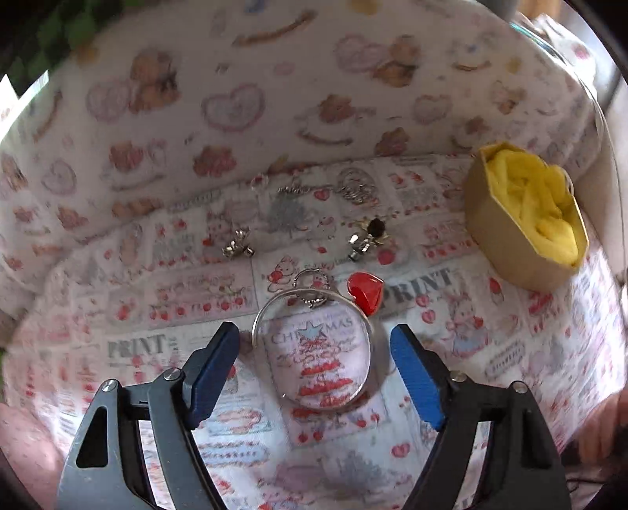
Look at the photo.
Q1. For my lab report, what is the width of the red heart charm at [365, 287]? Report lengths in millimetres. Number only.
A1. 23

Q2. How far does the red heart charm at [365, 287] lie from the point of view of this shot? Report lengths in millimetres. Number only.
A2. 124

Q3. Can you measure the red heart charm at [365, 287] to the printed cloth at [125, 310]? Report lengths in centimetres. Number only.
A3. 15.4

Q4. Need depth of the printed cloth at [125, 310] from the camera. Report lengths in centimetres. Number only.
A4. 12.3

